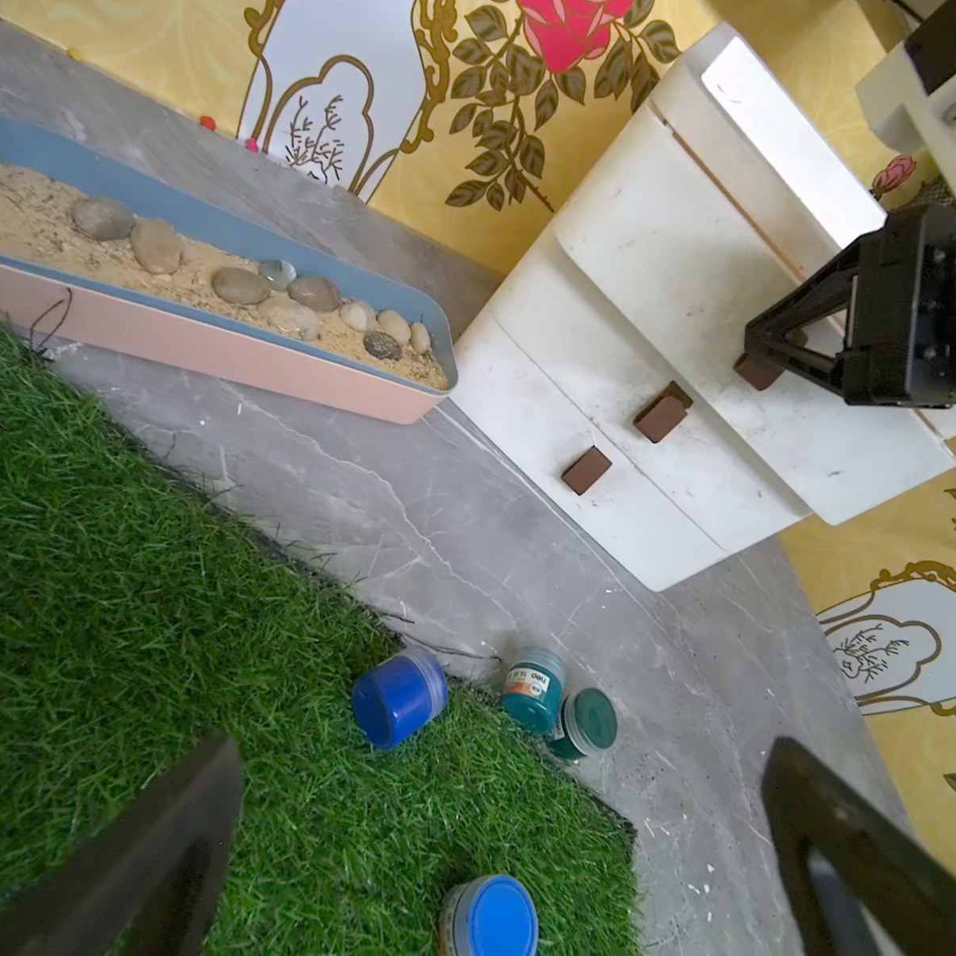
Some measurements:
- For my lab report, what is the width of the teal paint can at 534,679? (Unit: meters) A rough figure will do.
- The span of the teal paint can at 534,679 from edge to edge is 0.03 metres.
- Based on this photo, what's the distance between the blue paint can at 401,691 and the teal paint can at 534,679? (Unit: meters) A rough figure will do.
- The straight-line distance between the blue paint can at 401,691 and the teal paint can at 534,679 is 0.09 metres.
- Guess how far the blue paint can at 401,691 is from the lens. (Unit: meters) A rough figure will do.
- Along the camera's viewing axis, the blue paint can at 401,691 is 0.24 metres out.
